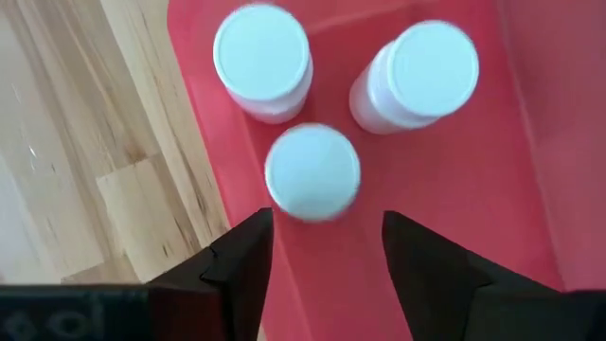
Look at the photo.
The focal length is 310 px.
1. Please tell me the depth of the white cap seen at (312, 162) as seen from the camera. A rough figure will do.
0.11 m
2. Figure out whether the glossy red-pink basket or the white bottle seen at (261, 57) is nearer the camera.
the white bottle
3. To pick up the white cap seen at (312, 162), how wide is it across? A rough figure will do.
0.03 m
